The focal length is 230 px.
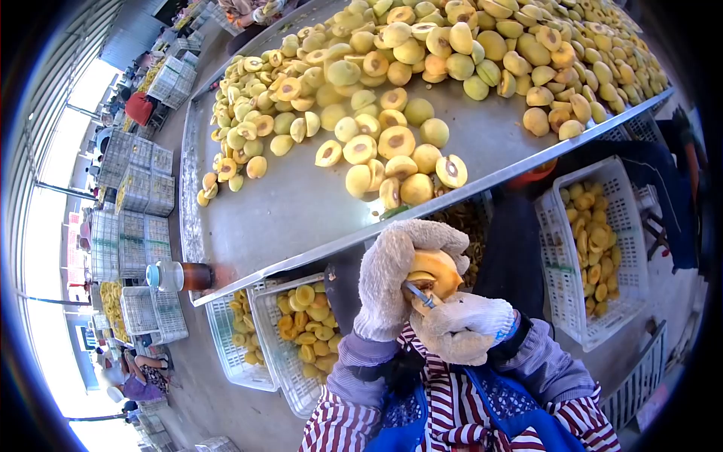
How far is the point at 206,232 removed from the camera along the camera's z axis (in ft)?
2.332

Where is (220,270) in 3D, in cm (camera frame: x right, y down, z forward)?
(-46.9, 16.1, 66.0)

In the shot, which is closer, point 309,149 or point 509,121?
point 509,121

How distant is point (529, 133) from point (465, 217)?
352 mm

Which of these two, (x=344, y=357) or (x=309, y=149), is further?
(x=309, y=149)

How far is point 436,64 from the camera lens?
1.356 ft

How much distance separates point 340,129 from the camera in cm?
50.4

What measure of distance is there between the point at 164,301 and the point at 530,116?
7.416 ft

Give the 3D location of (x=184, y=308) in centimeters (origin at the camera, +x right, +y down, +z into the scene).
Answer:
(-143.0, 69.7, 137.7)

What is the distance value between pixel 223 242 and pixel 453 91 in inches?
31.47

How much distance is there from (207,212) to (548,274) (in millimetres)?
1286

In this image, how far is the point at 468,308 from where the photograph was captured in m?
0.190

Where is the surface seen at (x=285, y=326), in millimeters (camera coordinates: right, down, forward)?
(-279, 386, 764)

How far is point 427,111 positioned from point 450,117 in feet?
0.186

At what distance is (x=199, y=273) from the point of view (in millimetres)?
643

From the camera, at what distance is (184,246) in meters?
0.688

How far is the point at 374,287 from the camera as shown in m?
0.200

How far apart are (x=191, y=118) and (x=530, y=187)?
1.549 meters

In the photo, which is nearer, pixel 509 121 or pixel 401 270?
pixel 401 270

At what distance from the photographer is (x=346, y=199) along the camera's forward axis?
53.9 cm

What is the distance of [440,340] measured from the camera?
185mm

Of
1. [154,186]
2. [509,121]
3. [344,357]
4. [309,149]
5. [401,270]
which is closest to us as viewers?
[401,270]

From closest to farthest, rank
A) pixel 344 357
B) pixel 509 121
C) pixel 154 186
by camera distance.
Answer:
pixel 344 357 < pixel 509 121 < pixel 154 186
